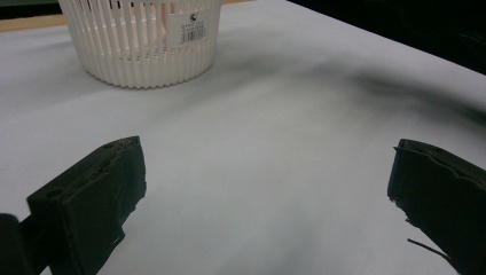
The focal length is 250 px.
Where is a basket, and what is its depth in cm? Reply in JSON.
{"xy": [143, 40], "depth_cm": 21.6}
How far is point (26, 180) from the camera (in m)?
0.16
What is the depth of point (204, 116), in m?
0.23
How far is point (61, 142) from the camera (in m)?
0.18
